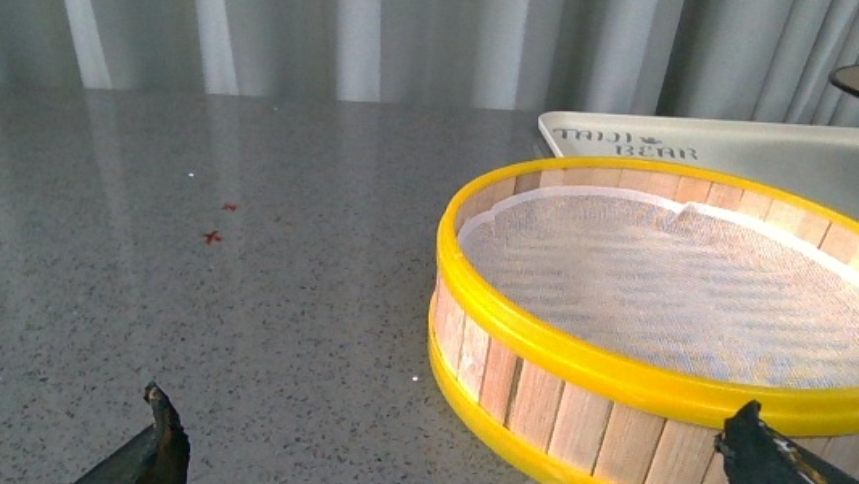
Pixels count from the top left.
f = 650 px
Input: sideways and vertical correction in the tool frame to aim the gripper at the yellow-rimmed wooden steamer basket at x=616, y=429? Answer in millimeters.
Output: Move 69 millimeters right and 79 millimeters down.
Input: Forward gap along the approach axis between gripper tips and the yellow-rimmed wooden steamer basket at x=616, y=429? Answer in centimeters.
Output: Approximately 9.2 centimeters.
